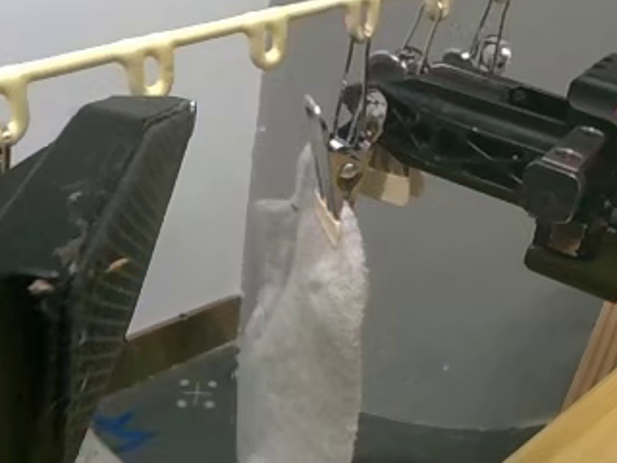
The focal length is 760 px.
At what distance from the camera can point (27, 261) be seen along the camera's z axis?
0.218ft

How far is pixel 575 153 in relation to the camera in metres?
0.172

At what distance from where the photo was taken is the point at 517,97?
0.197 meters

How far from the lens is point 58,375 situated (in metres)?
0.071

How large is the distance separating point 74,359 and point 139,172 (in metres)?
0.019

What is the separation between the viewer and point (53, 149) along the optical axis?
7.9 cm

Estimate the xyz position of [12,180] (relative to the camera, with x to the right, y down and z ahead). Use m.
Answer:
(-0.028, -0.005, 0.074)

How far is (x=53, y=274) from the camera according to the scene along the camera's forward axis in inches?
2.58

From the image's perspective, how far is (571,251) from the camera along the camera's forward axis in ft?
0.624

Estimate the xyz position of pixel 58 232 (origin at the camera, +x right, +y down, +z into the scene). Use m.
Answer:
(-0.022, 0.000, 0.069)

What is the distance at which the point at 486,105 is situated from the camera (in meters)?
0.195

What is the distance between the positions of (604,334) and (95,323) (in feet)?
2.276

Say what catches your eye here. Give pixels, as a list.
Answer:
- grey sock (301, 394)
